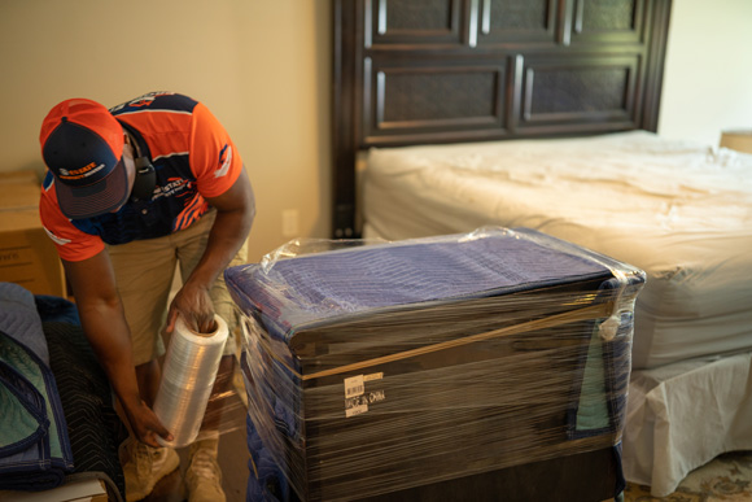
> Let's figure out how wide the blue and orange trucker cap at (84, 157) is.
0.7 feet
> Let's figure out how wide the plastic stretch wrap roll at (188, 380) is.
0.4 feet
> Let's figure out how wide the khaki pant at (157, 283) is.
1.6 feet
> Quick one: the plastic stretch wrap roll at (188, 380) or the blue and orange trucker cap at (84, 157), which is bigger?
the plastic stretch wrap roll
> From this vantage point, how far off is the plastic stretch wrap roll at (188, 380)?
9.2 feet
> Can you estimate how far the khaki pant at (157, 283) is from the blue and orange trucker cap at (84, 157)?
2.8 feet
